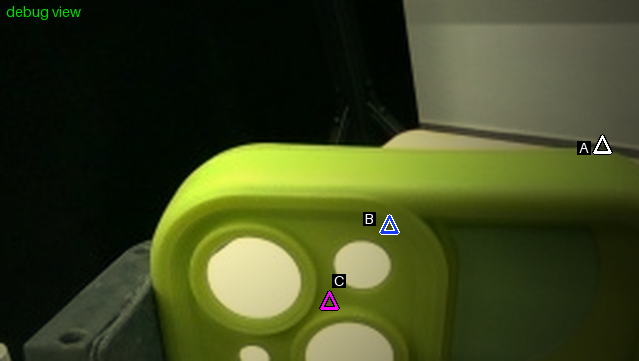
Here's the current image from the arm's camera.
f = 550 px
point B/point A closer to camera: Point B.
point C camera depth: 8 centimeters.
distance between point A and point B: 163 centimeters.
